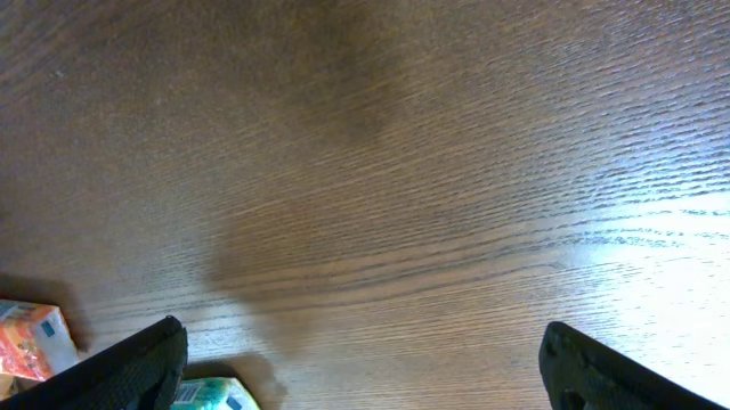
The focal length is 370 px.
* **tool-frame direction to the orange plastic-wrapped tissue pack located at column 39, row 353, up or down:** down
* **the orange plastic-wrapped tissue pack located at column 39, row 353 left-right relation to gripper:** left
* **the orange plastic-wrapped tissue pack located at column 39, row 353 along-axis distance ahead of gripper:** 0.12 m
